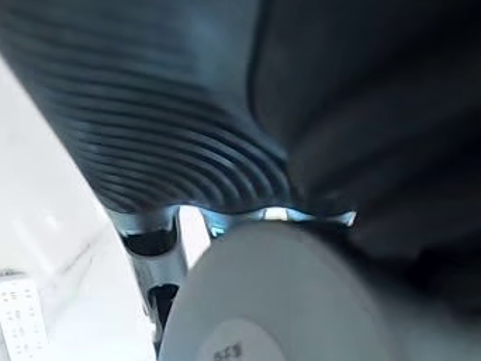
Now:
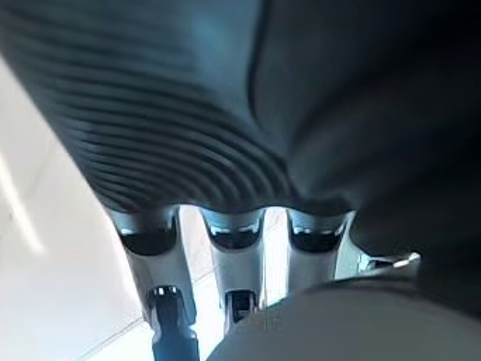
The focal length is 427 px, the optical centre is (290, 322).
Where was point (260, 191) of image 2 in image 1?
on the gripper
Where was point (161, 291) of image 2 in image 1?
on the gripper
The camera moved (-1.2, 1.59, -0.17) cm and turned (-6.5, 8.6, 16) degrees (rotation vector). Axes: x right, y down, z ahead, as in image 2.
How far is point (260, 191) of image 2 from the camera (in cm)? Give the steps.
Same point in image 1: it moves with the camera, so can't triangulate
Depth by eye ≈ 8.6 cm
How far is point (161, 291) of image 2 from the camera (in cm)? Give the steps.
Same point in image 1: it moves with the camera, so can't triangulate
Depth by eye ≈ 11.8 cm
